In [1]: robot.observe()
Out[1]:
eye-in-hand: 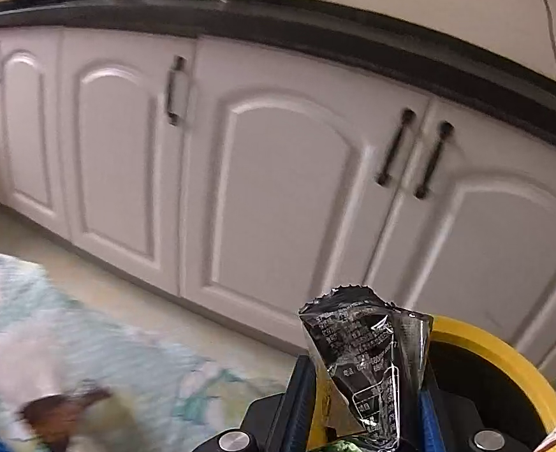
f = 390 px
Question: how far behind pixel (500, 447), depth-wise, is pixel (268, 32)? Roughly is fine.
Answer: It's 0.49 m farther away.

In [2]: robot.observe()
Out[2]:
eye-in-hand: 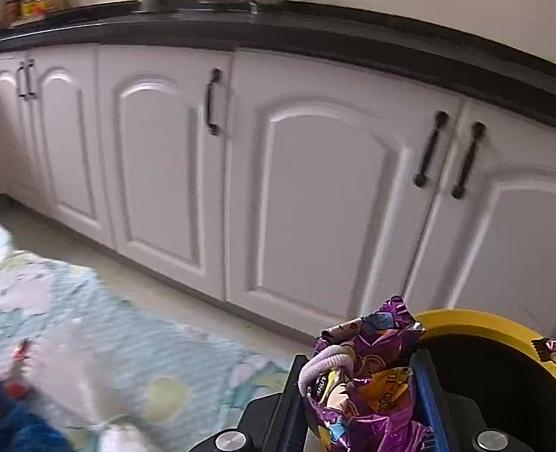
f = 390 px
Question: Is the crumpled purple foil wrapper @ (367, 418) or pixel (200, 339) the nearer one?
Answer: The crumpled purple foil wrapper @ (367, 418) is the nearer one.

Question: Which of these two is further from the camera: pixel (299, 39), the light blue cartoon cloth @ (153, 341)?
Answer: Farther: pixel (299, 39)

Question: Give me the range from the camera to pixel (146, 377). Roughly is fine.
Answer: I'd say 0.25 m.

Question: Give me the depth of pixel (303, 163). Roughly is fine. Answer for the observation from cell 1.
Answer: Its depth is about 0.64 m.

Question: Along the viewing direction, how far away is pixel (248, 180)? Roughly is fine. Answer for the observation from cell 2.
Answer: 0.76 m, roughly.

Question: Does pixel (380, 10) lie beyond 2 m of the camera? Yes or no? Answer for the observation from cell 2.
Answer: No.

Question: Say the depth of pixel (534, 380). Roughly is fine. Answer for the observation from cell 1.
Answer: Maybe 0.32 m.

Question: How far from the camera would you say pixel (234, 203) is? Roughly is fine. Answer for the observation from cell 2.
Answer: Roughly 0.80 m.

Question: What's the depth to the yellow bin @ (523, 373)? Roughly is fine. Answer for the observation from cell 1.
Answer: Roughly 0.33 m.

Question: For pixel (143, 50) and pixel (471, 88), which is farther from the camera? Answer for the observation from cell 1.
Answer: Pixel (143, 50) is the more distant one.

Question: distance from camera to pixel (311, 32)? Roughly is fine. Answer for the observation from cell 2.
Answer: I'd say 0.55 m.

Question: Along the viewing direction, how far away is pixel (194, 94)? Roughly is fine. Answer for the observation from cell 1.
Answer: The camera is 0.66 m from pixel (194, 94).

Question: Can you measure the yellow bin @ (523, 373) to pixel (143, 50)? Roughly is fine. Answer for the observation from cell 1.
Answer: I get 0.78 m.

